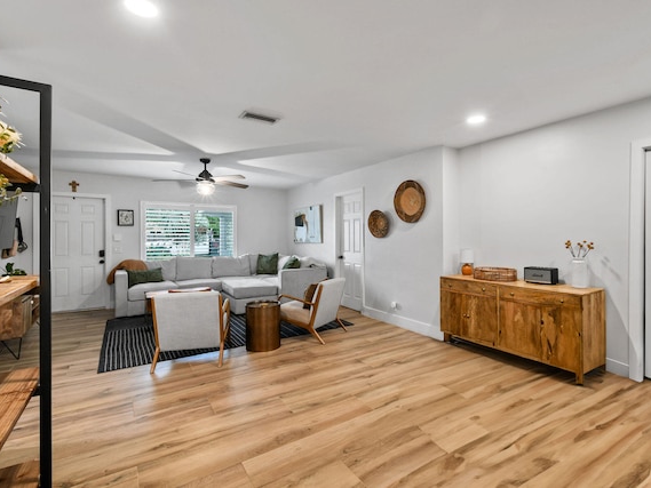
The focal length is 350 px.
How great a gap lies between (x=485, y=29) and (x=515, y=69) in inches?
23.9

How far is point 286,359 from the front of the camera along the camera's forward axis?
144 inches

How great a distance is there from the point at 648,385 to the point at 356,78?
3.47m

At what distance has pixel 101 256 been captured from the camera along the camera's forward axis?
20.4ft

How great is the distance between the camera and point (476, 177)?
4.26m

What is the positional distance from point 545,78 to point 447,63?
0.80 m

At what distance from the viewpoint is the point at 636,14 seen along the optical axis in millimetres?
1807

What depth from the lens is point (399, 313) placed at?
494 cm

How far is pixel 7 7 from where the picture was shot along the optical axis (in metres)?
1.84

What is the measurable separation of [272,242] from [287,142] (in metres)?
3.93

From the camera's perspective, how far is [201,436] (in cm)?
229

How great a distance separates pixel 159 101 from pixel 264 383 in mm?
2571

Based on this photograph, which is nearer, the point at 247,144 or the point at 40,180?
the point at 40,180

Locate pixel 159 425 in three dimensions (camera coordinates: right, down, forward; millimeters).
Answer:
(-1124, 1236, 2422)

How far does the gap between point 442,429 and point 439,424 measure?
0.05 meters

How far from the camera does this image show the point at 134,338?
437cm

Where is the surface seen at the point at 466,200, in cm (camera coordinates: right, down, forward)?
(178, -55, 438)

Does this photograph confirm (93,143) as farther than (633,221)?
Yes

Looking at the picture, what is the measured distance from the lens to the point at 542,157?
3.59m

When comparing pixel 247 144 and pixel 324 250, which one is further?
pixel 324 250

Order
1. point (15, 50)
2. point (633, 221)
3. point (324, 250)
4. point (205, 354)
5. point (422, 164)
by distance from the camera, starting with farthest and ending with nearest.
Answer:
point (324, 250), point (422, 164), point (205, 354), point (633, 221), point (15, 50)

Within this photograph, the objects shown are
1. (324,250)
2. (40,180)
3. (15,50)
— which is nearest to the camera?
(40,180)

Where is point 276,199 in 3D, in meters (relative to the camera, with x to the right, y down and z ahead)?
(-1.10, -1.00, 7.93)
